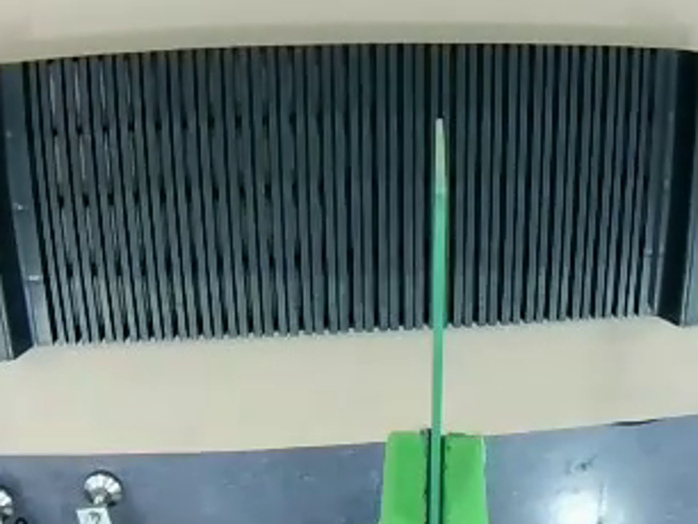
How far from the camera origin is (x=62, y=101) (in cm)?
46.0

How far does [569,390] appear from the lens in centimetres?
55.8

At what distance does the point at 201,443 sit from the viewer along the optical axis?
0.55 meters

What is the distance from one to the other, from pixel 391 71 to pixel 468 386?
221 mm

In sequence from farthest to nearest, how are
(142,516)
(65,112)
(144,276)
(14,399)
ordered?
(142,516)
(14,399)
(144,276)
(65,112)

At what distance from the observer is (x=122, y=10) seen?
467 millimetres

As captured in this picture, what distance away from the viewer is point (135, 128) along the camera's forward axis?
467 mm

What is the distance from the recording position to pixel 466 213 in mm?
495

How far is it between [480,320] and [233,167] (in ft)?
0.60

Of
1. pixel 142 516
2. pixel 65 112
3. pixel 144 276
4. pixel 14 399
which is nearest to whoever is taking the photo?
pixel 65 112

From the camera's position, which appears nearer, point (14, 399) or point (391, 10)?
point (391, 10)

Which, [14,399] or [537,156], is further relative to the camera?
[14,399]

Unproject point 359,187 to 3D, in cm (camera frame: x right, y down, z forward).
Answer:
(0.6, -4.4, 48.6)

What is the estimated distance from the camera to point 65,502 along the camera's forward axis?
1566 mm

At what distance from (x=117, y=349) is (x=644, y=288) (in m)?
0.35

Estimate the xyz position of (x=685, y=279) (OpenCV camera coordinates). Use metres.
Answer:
(0.215, 0.011, 0.493)

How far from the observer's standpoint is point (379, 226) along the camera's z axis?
1.616 feet

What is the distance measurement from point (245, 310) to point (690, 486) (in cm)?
150.2

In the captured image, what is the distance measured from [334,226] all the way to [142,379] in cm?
16.9

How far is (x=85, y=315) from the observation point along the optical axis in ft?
1.64

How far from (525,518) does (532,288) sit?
1.29 metres

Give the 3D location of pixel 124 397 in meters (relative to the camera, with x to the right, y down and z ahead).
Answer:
(-0.154, 0.092, 0.538)

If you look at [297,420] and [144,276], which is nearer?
[144,276]
